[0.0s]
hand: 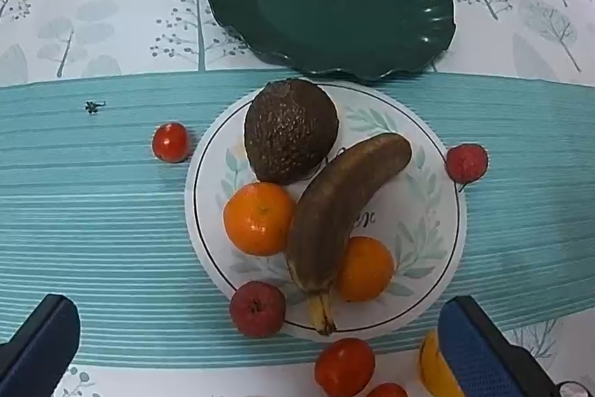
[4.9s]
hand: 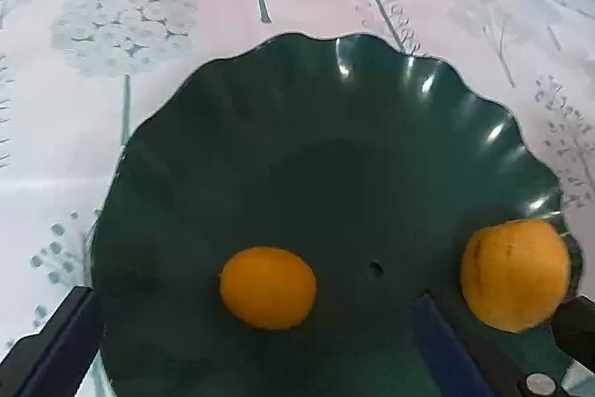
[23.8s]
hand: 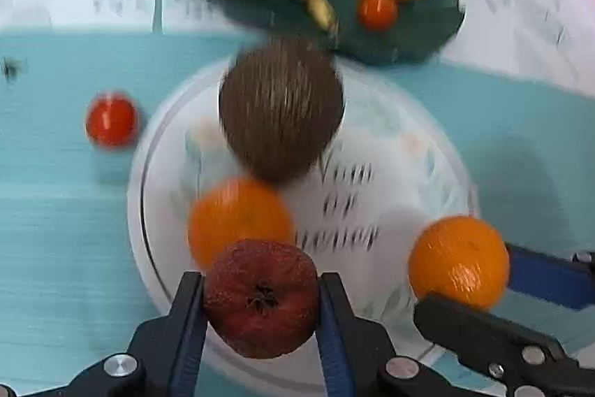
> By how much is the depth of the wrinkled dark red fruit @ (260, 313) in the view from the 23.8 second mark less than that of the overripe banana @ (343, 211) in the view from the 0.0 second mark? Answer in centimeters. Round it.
13cm
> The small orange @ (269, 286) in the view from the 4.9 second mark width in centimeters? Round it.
about 4cm
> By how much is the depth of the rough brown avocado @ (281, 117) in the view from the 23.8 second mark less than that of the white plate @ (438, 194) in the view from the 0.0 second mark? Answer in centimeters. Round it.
11cm
